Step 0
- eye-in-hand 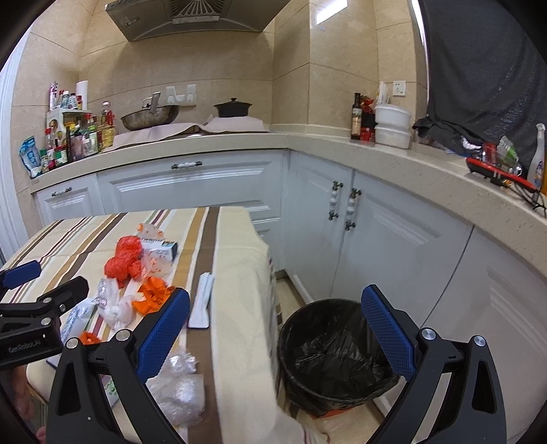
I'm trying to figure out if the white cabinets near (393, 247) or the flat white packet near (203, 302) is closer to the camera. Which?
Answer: The flat white packet is the nearer one.
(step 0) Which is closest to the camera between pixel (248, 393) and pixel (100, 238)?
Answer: Closer: pixel (248, 393)
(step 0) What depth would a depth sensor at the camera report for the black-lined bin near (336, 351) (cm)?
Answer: Close to 44.0 cm.
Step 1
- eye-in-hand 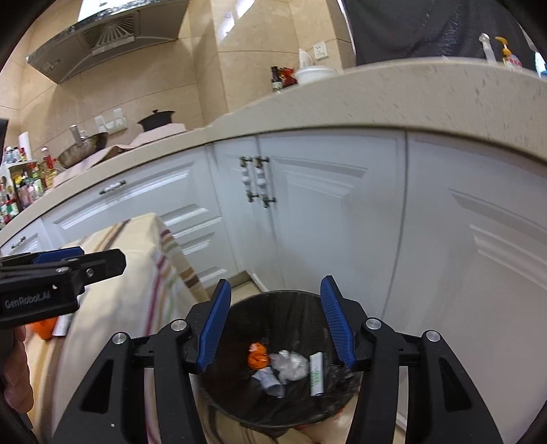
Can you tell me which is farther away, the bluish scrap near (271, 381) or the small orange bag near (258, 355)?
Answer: The small orange bag.
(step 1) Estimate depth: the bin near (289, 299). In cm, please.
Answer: Roughly 39.9 cm.
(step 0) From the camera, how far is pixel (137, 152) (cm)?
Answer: Somewhere near 63.0 cm.
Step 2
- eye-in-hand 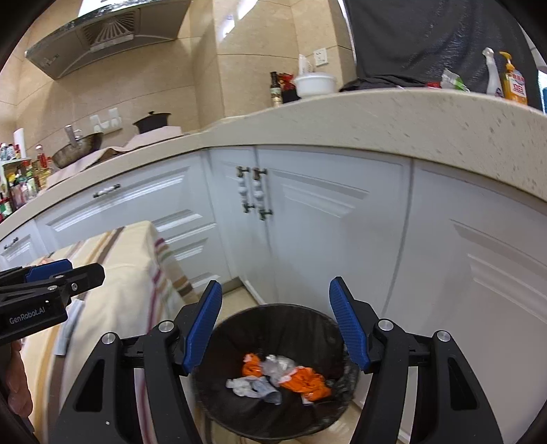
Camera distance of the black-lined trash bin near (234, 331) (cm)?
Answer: I'd say 38.7 cm.
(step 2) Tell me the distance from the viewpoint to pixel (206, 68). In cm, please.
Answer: Somewhere near 82.7 cm.
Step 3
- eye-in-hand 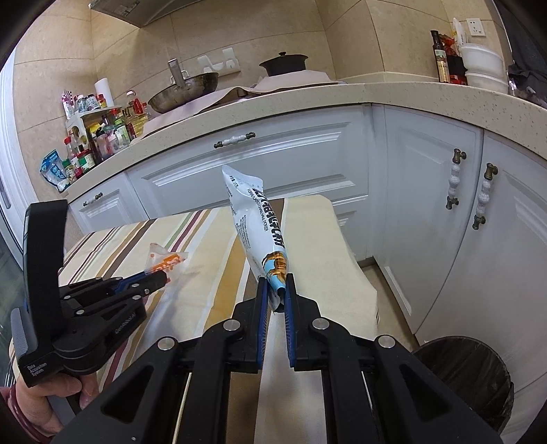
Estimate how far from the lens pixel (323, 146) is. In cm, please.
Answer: 58.9 cm or so.
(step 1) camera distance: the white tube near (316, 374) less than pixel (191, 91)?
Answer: yes
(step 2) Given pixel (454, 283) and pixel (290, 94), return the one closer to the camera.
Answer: Pixel (454, 283) is in front.
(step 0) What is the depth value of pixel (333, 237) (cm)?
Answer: It's about 65.4 cm away.
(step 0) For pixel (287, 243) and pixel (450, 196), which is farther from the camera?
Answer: Pixel (287, 243) is further.
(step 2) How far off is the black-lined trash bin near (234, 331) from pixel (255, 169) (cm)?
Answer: About 33.3 cm.
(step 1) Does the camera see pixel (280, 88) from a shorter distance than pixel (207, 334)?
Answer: no
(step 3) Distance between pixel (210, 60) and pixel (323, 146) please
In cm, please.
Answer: 74.9 cm or so.
